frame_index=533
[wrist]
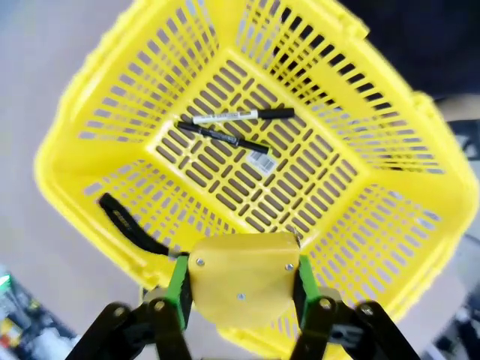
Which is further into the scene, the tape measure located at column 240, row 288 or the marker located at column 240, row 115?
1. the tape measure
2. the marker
2
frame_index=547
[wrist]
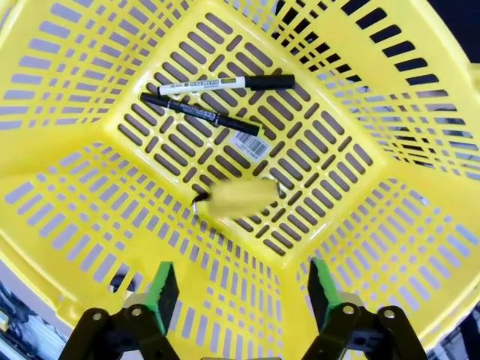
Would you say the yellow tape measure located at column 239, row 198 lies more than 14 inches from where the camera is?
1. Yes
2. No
2
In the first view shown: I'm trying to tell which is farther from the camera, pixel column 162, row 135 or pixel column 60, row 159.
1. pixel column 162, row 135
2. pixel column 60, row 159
1
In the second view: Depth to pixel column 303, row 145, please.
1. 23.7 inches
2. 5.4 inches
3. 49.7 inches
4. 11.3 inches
4
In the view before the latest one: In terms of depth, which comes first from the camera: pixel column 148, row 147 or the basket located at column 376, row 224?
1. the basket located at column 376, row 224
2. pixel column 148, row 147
1
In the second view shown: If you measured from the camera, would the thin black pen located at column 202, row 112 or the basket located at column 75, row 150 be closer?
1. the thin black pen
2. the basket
2
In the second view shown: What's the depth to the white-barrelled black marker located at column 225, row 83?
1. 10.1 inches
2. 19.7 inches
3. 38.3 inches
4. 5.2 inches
1
